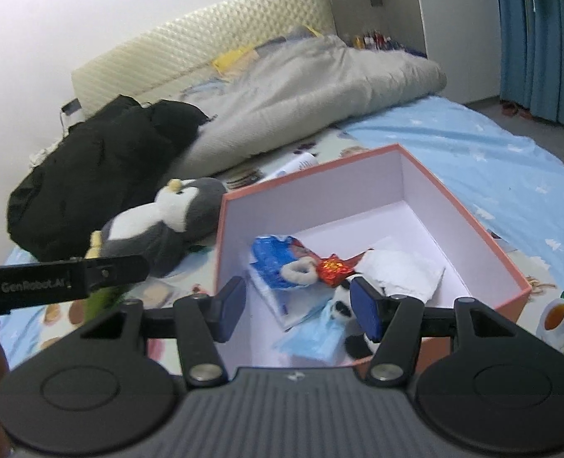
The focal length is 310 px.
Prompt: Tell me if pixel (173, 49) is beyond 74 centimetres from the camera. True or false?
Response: true

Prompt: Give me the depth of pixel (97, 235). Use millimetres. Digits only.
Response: 602

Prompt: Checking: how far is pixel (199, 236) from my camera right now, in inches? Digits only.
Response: 23.3

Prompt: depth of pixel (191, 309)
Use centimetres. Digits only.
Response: 8.7

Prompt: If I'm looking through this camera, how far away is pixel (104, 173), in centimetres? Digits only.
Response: 67.9

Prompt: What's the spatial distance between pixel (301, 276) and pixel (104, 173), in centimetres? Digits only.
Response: 59.1

